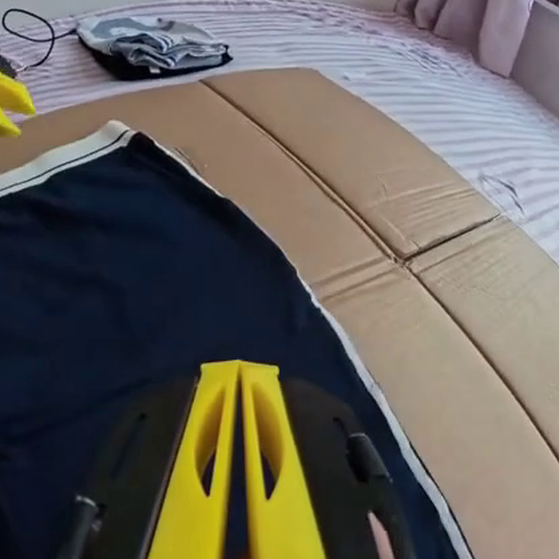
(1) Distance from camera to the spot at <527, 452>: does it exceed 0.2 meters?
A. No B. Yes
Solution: B
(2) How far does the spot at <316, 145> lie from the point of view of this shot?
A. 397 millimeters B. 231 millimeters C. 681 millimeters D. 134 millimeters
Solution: C
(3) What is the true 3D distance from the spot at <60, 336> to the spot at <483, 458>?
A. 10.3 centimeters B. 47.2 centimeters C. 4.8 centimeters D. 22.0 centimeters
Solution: B
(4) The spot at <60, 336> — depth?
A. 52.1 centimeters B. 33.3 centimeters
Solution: B
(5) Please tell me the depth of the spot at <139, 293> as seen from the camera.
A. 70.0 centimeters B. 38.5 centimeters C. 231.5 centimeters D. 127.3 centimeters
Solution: B
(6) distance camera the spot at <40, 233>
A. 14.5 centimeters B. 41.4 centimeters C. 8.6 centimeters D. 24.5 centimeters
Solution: B
